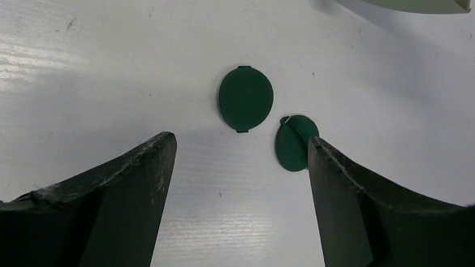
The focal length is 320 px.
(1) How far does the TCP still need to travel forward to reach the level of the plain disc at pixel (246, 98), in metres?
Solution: 0.090 m from the fingertips.
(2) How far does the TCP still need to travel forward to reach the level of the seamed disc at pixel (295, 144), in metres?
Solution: 0.078 m from the fingertips.
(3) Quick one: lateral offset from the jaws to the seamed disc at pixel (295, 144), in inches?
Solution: Maybe 1.8 in right.
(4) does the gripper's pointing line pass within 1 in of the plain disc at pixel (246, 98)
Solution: no
